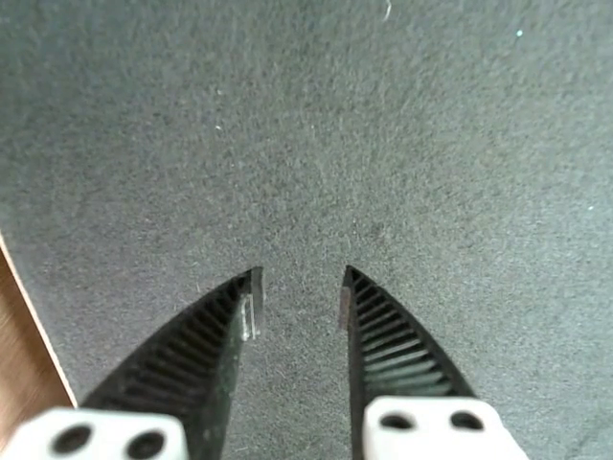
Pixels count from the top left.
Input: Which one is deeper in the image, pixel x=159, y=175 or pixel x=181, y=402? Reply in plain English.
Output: Pixel x=159, y=175 is the farther one.
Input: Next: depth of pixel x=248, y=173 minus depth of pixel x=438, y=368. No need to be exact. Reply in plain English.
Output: 3 in more distance.
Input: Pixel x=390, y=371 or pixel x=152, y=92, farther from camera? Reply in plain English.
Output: That's pixel x=152, y=92.
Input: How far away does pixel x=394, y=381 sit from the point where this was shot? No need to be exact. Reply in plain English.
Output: Approximately 3 in.
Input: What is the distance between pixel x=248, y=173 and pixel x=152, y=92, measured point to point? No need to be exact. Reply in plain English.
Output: Best guess: 2 in.
